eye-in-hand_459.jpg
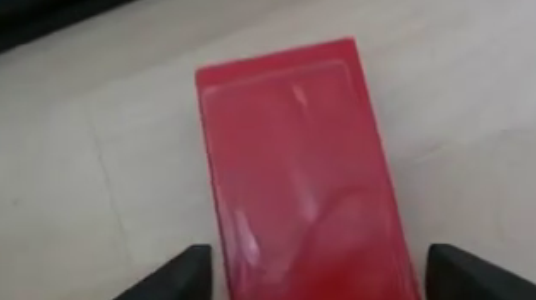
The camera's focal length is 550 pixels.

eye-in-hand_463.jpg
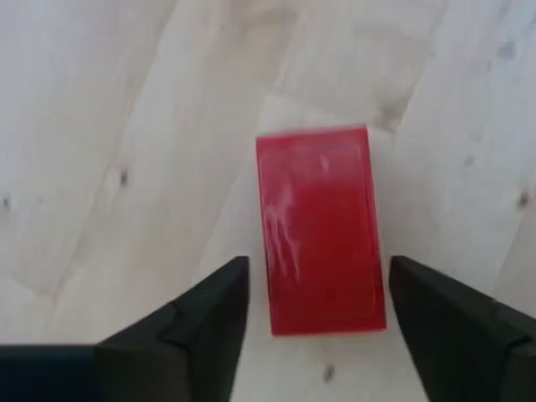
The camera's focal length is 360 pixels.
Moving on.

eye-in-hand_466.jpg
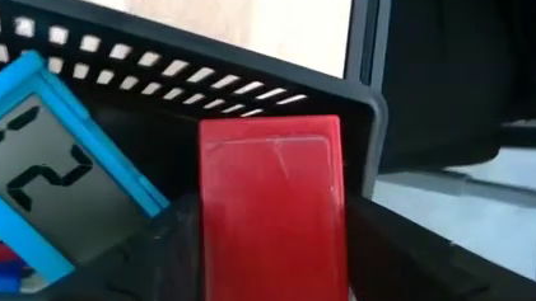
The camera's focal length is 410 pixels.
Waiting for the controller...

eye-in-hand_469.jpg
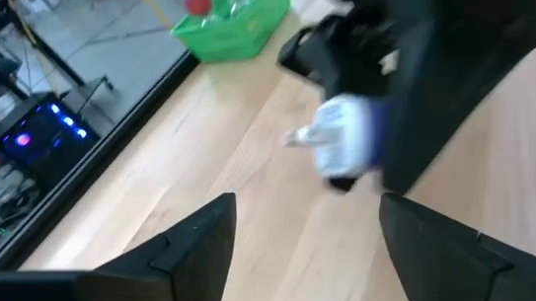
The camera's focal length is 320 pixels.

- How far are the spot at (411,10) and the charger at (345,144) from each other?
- approximately 5.1 cm
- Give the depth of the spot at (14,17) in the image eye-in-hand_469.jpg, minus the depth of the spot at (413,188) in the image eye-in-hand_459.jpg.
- 219.1 cm
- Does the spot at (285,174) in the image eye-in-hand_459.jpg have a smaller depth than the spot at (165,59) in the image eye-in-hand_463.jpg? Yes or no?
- yes
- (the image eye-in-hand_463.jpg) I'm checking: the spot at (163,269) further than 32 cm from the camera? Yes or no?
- no
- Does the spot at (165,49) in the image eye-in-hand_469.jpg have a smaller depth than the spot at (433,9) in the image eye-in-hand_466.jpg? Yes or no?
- no
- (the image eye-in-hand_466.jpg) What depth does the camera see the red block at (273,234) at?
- approximately 9.2 cm
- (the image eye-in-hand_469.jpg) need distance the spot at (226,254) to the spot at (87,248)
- approximately 23.8 cm
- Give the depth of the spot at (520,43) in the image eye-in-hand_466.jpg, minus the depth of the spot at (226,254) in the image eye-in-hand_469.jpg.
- 33.9 cm
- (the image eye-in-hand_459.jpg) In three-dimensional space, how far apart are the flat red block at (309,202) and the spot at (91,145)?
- approximately 5.7 cm
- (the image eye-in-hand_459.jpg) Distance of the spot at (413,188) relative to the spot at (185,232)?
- approximately 5.1 cm
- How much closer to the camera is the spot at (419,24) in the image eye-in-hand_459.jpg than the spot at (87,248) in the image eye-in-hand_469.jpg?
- 14.7 cm
